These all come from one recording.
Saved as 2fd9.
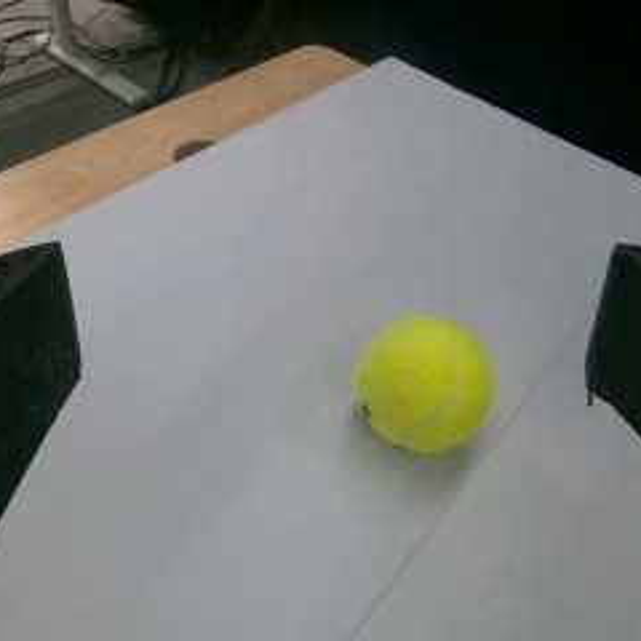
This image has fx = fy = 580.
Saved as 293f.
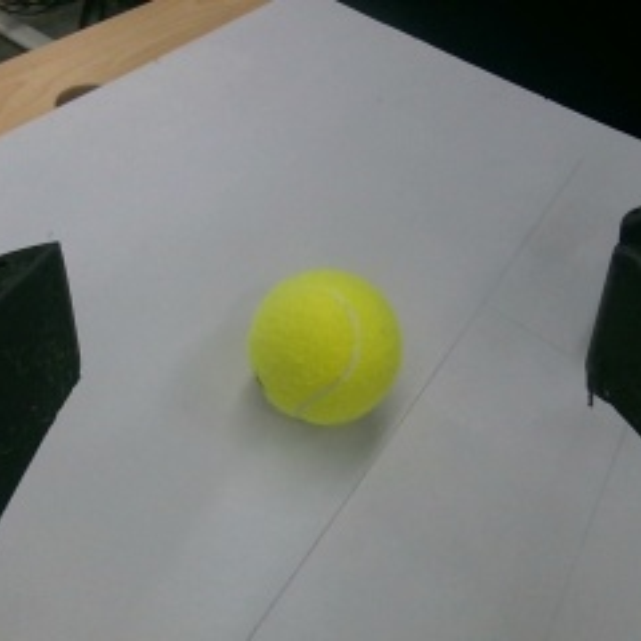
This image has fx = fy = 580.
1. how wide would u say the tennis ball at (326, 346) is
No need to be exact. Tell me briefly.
Maybe 64 millimetres.
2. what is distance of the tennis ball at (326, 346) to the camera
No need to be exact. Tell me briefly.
Maybe 223 millimetres.
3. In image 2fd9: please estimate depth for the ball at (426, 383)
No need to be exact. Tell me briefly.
Roughly 260 millimetres.
